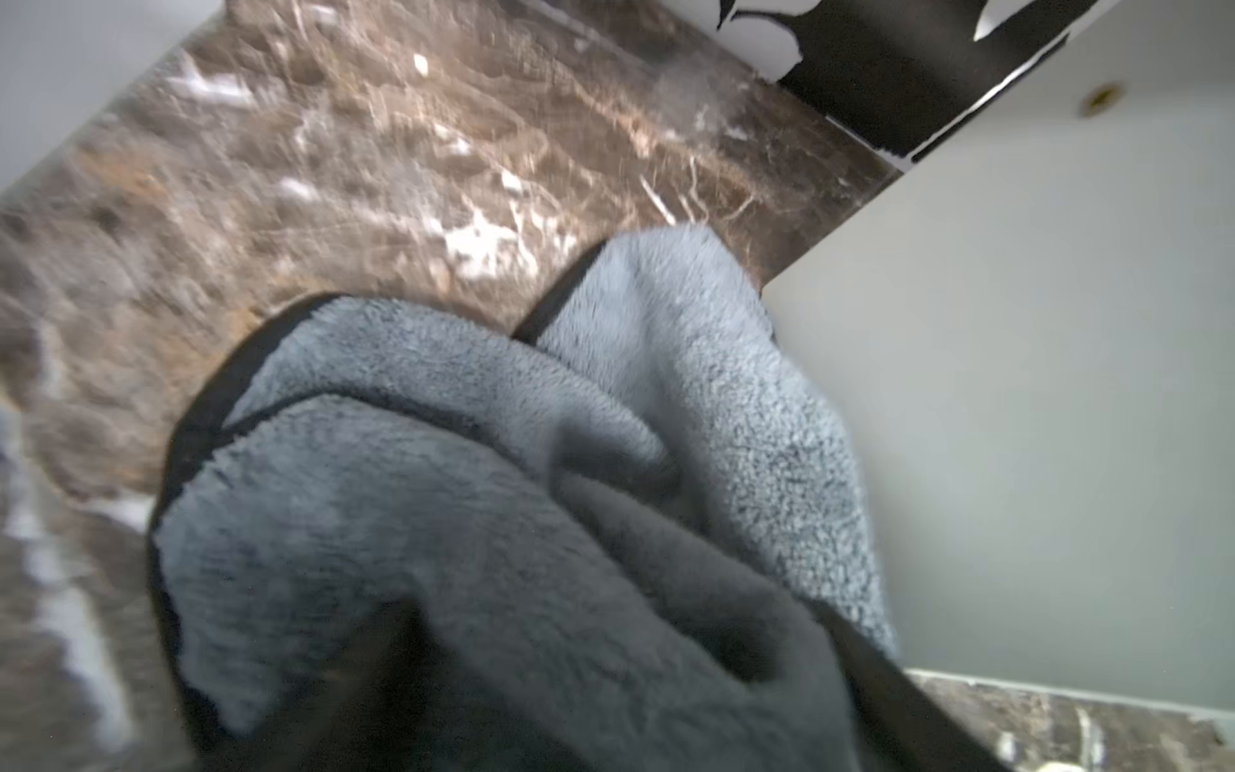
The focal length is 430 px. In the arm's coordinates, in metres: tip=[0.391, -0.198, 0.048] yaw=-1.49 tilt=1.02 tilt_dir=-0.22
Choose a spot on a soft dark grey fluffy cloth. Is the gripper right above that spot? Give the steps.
Soft dark grey fluffy cloth: pixel (666, 448)
Going straight down, the gripper lands at: (554, 619)
Offset right in the picture ≈ 0.028 m
Offset up in the picture ≈ 0.044 m
Picture right, in the arm's axes = (cos(yaw), sin(yaw)) = (cos(-1.49), sin(-1.49)) = (0.081, -0.997)
Picture up, in the arm's axes = (-sin(yaw), cos(yaw)) = (0.997, 0.081)
Move = offset right × picture right + offset up × picture up = 0.028 × (0.081, -0.997) + 0.044 × (0.997, 0.081) = (0.046, -0.024) m
Target = tip + move = (0.391, -0.198) + (0.046, -0.024) = (0.437, -0.222) m
Distance to move = √(0.046² + (-0.024)²) = 0.052 m
Lined up (within 0.02 m)? 0.052 ≥ 0.02, so no
